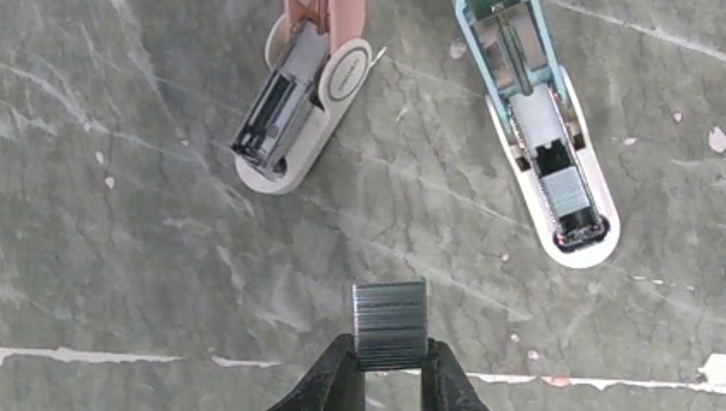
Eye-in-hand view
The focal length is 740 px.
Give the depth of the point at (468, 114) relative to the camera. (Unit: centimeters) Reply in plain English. The z-distance from the camera to the point at (468, 114) is 26.7cm.
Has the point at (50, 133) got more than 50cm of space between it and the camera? no
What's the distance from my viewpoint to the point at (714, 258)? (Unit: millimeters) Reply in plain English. The depth of the point at (714, 258) is 242mm.
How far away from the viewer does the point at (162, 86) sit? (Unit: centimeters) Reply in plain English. The distance from the camera to the point at (162, 86) is 29.9cm.
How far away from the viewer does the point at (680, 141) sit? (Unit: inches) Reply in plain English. From where the picture was taken, the point at (680, 141) is about 9.7in away.
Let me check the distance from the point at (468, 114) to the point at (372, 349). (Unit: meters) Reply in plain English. Measured in 3D, the distance from the point at (468, 114) to the point at (372, 349) is 0.156m.
